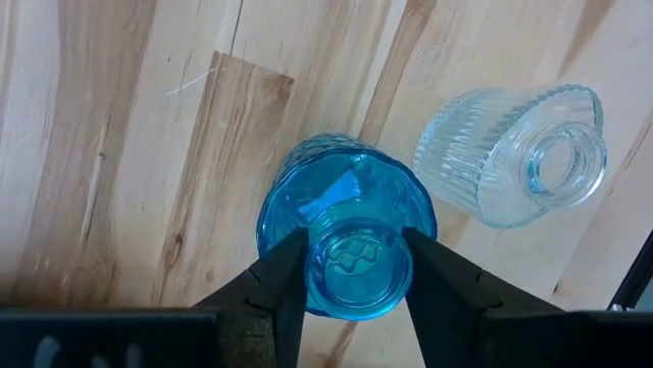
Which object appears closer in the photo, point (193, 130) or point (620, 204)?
point (193, 130)

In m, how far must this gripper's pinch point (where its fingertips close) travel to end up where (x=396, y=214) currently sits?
0.016

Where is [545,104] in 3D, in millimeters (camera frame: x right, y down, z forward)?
(85, -32, 129)

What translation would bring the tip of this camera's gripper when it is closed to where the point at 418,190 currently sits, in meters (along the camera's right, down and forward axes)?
(0.021, -0.018, 0.005)

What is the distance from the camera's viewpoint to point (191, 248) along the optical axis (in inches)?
7.73

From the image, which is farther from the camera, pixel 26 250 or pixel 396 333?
pixel 396 333

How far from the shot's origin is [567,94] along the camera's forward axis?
13.1 centimetres

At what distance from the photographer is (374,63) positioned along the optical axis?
0.183 meters

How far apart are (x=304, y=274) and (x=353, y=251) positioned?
0.015m

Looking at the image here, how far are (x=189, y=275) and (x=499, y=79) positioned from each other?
8.66 inches

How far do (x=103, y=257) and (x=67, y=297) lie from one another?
0.034 m

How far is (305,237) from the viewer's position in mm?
96

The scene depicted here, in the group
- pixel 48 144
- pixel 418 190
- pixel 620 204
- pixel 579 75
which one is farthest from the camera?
pixel 620 204

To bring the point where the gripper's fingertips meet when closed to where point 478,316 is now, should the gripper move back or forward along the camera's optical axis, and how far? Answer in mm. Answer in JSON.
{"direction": "back", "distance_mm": 49}

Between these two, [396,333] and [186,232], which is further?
[396,333]

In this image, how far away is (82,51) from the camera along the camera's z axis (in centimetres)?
16.3

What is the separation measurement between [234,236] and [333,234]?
0.122m

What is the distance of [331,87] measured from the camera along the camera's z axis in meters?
0.183

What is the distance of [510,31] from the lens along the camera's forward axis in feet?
0.614

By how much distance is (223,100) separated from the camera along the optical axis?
17.7 centimetres

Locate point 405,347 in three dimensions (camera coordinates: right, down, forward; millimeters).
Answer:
(55, 115, 237)

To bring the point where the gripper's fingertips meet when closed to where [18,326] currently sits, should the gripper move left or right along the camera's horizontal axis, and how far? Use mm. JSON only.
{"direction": "left", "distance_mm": 42}

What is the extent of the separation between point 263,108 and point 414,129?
88 millimetres

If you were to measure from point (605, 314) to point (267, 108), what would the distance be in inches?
6.63

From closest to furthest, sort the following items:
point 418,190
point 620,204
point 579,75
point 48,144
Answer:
point 418,190, point 48,144, point 579,75, point 620,204

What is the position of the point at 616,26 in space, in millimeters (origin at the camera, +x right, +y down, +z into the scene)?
(171, -95, 194)

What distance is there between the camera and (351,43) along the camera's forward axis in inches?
7.02
